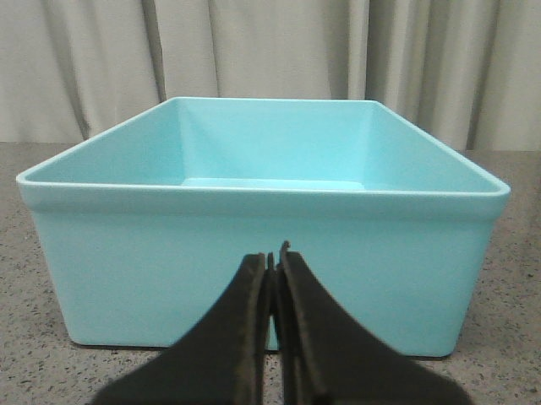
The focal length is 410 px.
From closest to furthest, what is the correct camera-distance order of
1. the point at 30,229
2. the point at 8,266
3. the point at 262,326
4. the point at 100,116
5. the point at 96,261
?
the point at 262,326
the point at 96,261
the point at 8,266
the point at 30,229
the point at 100,116

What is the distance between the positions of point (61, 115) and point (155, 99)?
156 millimetres

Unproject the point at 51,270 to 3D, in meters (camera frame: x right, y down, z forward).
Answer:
(-0.112, 0.045, 0.214)

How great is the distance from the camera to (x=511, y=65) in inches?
25.89

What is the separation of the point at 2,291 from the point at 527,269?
0.38 meters

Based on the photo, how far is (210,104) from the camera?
48.6 centimetres

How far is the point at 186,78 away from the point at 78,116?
19.9 centimetres

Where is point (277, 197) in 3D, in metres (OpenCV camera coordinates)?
(0.003, 0.006, 0.191)

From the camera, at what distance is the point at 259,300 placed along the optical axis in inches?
3.80

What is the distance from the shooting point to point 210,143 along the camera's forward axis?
501 millimetres

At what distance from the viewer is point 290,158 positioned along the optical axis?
0.50 meters

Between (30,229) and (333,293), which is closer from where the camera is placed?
(333,293)

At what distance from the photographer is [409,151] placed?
0.34m

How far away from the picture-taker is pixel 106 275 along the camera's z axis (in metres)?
0.21

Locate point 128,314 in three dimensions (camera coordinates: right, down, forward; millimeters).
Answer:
(-77, 70, 224)

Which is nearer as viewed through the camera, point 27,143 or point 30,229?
point 30,229

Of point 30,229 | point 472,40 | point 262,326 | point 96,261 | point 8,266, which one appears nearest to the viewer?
point 262,326

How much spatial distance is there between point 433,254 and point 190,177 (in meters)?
0.36

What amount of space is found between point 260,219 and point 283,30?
0.49m

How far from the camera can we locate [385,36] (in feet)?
2.16

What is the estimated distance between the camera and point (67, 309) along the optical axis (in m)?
0.22

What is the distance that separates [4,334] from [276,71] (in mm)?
510
